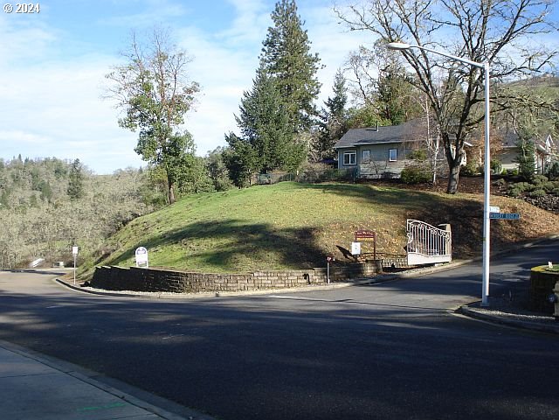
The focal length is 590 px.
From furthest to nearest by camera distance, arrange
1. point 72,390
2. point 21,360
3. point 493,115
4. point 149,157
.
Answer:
point 149,157
point 493,115
point 21,360
point 72,390

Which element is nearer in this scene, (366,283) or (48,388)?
(48,388)

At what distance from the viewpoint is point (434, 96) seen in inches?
1550

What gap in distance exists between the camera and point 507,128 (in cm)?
3756

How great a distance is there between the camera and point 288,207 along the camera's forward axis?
35625 millimetres

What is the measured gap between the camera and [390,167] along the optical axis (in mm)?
60406

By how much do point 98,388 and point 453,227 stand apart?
93.8ft

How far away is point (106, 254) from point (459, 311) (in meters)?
38.0

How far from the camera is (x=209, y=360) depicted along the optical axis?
9117mm

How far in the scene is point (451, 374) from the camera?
793cm

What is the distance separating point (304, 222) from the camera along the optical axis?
1245 inches

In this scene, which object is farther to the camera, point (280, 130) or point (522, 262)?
point (280, 130)

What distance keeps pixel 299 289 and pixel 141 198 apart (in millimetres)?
54346

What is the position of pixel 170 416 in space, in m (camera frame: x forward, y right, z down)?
(6.20, -1.15, 2.18)

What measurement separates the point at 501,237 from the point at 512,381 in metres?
27.5

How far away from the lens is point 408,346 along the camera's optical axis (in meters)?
9.98

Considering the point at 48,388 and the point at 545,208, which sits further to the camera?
the point at 545,208

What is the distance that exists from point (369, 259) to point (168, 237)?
13621mm

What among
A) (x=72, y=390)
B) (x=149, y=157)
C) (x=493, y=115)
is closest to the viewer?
(x=72, y=390)

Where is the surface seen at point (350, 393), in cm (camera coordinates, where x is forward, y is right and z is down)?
(708, 86, 221)

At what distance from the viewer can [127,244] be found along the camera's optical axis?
143 ft

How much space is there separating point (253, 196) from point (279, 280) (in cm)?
1776

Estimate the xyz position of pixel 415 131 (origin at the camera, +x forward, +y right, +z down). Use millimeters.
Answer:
(59188, 13702, -7886)
